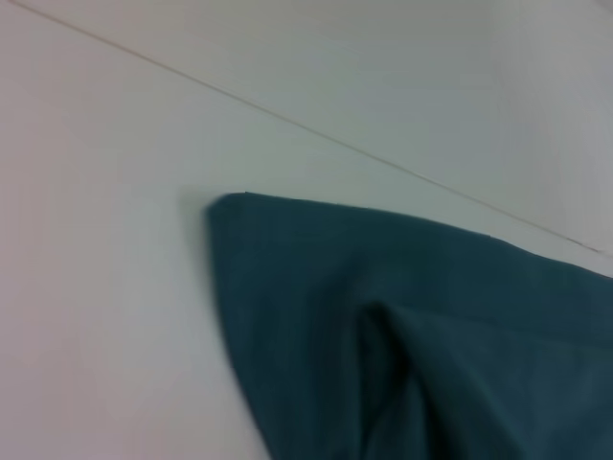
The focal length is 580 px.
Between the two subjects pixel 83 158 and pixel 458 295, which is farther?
pixel 458 295

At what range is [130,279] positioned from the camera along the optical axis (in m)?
0.204

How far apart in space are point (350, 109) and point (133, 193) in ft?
0.529

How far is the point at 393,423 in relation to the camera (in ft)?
0.725

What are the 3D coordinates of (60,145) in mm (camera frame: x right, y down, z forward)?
(-91, -34, 223)

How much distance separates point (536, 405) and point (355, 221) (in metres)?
0.116

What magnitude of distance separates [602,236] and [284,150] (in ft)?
0.835

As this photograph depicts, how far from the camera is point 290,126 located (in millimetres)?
305

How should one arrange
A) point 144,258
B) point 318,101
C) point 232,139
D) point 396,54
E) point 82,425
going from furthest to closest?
point 396,54 → point 318,101 → point 232,139 → point 144,258 → point 82,425

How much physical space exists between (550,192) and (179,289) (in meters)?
0.301

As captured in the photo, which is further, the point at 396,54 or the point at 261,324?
the point at 396,54

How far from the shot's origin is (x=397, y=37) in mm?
439

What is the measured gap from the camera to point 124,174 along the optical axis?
9.04 inches

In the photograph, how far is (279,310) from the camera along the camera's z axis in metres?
0.227

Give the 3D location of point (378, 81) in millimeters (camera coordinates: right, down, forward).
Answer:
(51, -99, 382)

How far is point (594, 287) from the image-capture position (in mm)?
362

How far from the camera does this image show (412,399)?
23.0 cm

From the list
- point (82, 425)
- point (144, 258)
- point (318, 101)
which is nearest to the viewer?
point (82, 425)

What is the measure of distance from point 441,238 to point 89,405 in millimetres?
198

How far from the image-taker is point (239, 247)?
236mm

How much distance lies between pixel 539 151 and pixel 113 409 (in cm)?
37.5

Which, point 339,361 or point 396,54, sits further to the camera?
point 396,54

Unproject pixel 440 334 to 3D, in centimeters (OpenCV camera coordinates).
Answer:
(6.2, 4.5, 25.8)
